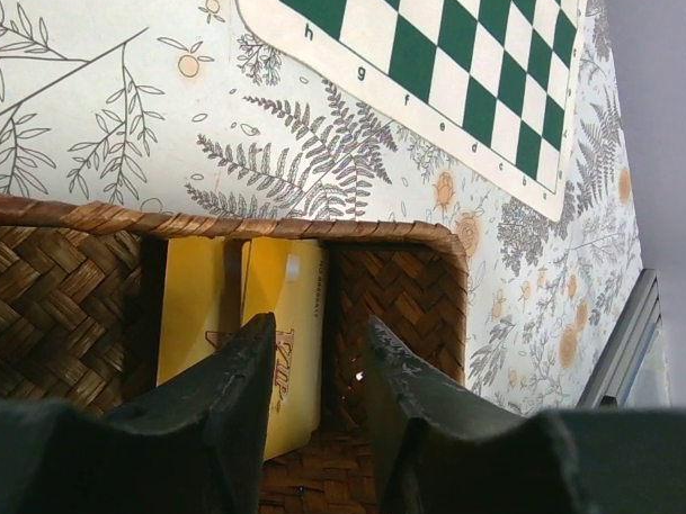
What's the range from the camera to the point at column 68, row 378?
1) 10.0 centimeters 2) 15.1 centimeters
2) 15.1 centimeters

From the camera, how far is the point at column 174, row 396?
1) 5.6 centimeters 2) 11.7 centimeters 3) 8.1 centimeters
3) 8.1 centimeters

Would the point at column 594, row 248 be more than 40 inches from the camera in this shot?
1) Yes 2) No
2) No

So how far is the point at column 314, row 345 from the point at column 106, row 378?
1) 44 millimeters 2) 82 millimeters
2) 82 millimeters

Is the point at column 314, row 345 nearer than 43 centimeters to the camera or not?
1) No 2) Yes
2) Yes

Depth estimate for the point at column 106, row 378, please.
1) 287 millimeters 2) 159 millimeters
2) 159 millimeters

